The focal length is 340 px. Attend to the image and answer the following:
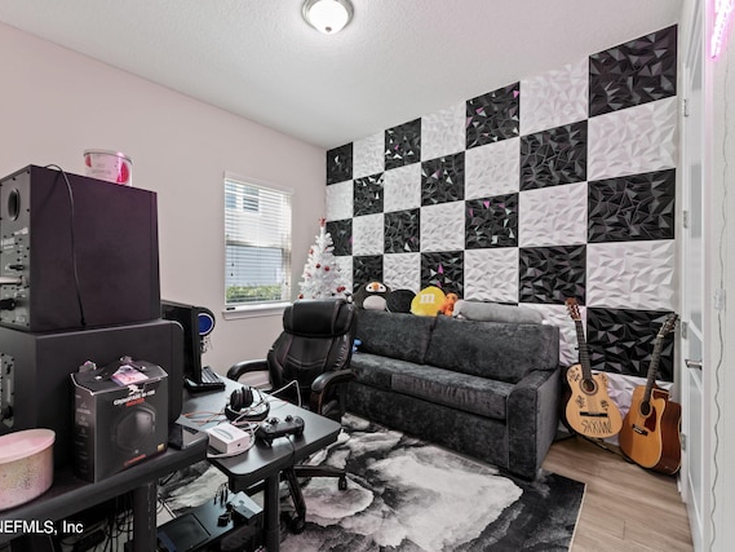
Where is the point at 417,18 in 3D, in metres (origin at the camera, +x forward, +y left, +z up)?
(2.21, -0.32, 1.65)

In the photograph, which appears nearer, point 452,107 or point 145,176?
point 145,176

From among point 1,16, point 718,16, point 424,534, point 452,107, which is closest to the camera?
point 718,16

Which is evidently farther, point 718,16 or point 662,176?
point 662,176

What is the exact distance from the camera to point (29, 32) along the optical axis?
227 cm

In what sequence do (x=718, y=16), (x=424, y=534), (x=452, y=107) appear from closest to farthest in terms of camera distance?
(x=718, y=16)
(x=424, y=534)
(x=452, y=107)

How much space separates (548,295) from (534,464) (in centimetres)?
134

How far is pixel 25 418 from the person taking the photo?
75 centimetres

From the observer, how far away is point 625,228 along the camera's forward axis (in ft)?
8.38

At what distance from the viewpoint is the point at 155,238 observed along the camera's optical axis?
1058 mm

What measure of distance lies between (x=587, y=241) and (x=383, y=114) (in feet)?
7.37

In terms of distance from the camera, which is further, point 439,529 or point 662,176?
point 662,176

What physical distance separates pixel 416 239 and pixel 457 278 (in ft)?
2.05

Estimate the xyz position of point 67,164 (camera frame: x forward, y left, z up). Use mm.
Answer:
(2471, 2248, 832)

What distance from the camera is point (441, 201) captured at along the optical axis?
3512 millimetres

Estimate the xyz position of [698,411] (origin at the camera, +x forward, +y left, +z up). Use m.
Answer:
(1.61, -1.49, -0.61)

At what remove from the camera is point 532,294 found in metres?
2.95

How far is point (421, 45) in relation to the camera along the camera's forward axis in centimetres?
248

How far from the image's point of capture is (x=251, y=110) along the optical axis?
135 inches

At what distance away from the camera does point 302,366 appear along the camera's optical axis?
225 cm

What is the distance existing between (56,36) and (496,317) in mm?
3891

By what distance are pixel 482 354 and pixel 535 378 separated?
463 mm

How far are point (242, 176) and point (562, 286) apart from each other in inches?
126
